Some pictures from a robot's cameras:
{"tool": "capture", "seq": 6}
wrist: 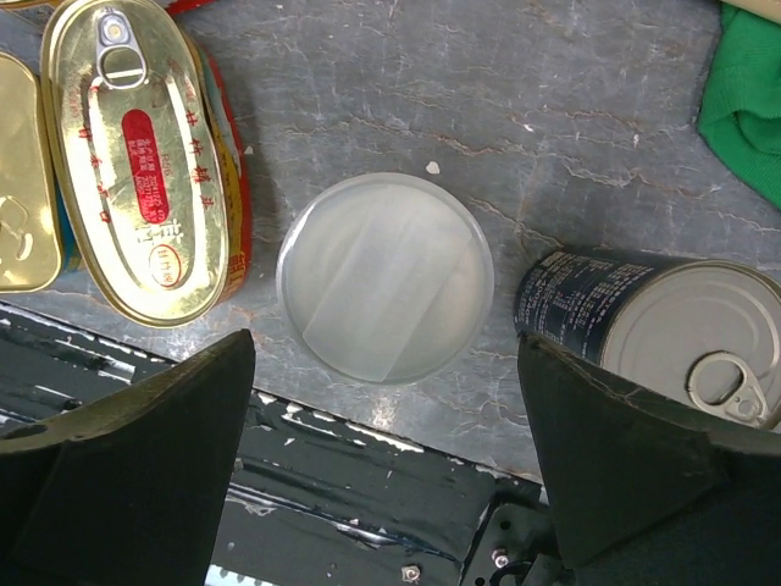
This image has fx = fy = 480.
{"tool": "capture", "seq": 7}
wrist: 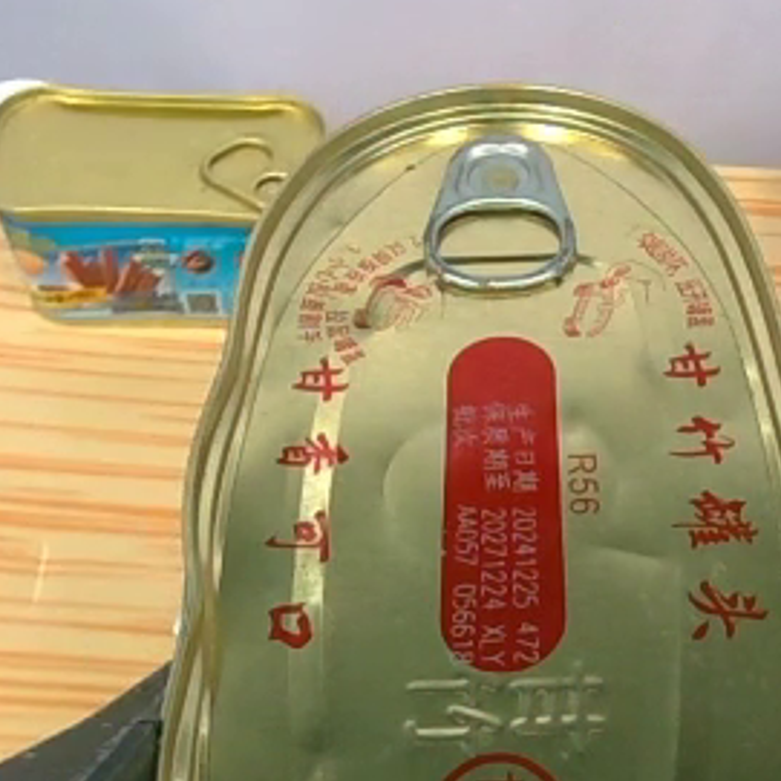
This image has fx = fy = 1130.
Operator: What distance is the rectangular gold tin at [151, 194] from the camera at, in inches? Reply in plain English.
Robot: Along the camera's viewing axis, the rectangular gold tin at [151, 194] is 13in out.
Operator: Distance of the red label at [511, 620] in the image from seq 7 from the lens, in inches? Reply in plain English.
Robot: Relative to the camera, the red label at [511, 620] in the image from seq 7 sits at a depth of 4in.
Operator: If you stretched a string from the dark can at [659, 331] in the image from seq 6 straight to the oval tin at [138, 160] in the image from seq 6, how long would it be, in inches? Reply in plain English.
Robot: The real-world distance between the dark can at [659, 331] in the image from seq 6 and the oval tin at [138, 160] in the image from seq 6 is approximately 9in.
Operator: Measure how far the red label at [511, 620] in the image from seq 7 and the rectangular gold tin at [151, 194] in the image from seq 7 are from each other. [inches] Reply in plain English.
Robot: The straight-line distance between the red label at [511, 620] in the image from seq 7 and the rectangular gold tin at [151, 194] in the image from seq 7 is 10in.
